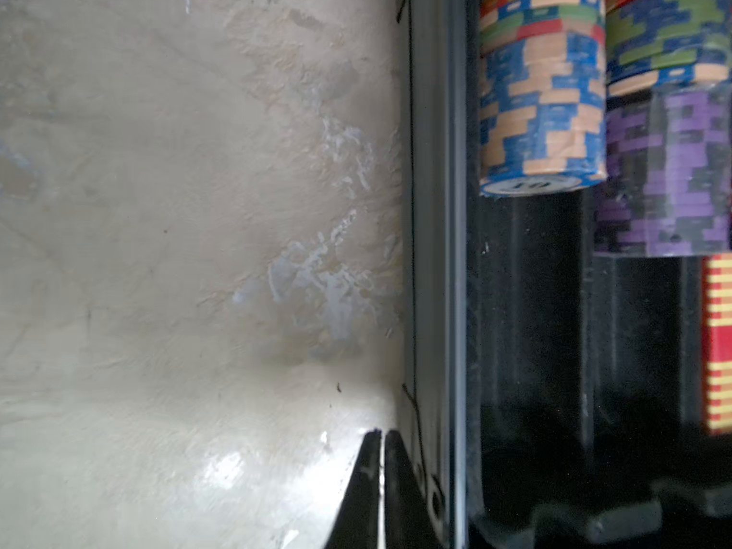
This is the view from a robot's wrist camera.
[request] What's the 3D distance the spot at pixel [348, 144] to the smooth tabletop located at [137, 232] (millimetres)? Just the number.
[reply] 77
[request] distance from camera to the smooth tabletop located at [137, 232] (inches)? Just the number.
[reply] 4.4
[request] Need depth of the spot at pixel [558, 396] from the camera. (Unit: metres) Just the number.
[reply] 0.122
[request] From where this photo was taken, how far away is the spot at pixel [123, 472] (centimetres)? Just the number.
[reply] 11.7
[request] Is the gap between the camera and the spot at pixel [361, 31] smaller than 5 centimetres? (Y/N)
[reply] N
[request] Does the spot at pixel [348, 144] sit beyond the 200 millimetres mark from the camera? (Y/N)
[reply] N
